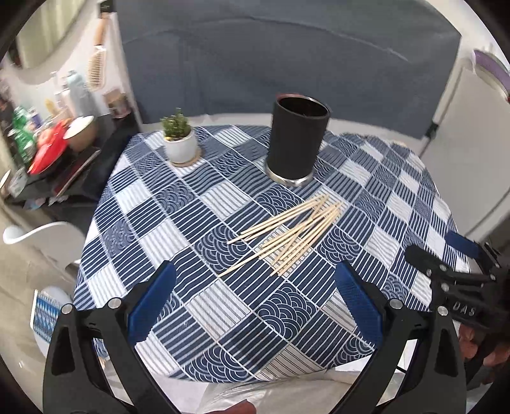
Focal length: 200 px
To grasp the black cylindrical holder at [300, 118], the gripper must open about 95 millimetres.
